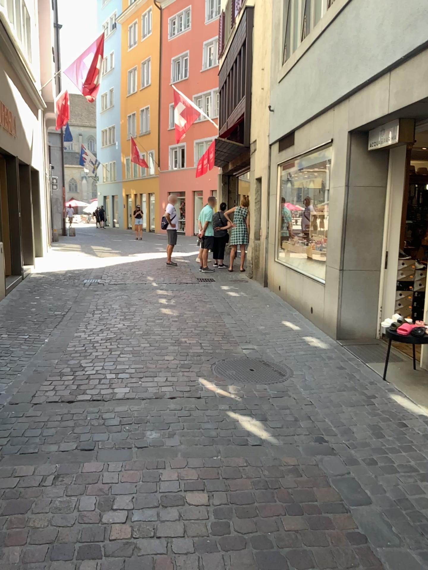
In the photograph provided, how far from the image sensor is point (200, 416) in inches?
130

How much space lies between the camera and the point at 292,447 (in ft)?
9.48

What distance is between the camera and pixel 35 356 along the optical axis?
452cm

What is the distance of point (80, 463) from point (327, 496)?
133 cm

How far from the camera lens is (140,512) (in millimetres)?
2207

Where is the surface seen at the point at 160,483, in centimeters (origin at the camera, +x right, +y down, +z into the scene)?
(-28, 102, 245)

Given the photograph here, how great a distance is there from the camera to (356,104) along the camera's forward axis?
4.63 metres

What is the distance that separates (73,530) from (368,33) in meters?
4.42

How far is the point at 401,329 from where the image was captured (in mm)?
4020

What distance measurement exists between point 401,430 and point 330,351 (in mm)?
1760

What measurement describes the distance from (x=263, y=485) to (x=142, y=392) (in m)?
1.49

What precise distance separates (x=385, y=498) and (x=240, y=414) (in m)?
1.18

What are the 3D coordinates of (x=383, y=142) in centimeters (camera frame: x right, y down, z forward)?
(156, -131, 443)

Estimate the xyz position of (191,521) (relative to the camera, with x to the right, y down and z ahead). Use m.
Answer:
(-0.10, 1.07, 2.15)

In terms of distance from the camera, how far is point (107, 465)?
2617 mm

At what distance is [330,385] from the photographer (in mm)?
3947

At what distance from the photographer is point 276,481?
2506 millimetres

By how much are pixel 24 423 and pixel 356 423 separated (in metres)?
2.22
